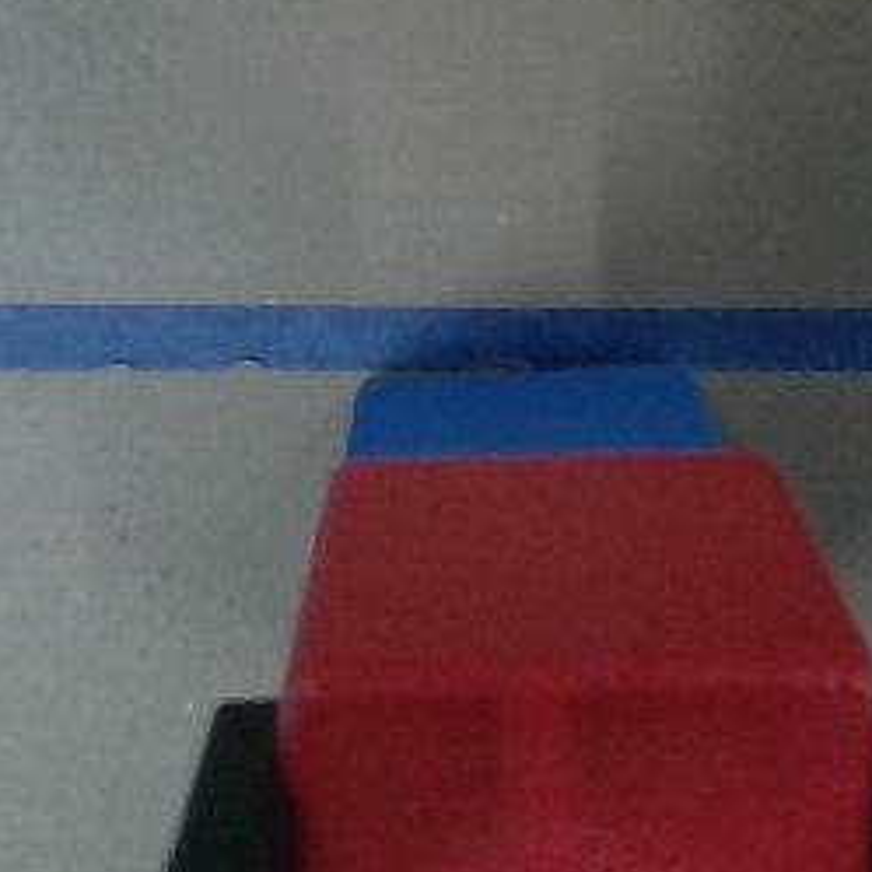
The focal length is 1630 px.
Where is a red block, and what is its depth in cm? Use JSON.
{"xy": [583, 709], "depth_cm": 13.2}
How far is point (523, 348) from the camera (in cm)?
23.3
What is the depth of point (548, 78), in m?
0.222
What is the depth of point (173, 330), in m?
0.233
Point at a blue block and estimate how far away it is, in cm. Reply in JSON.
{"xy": [530, 411], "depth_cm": 21.9}
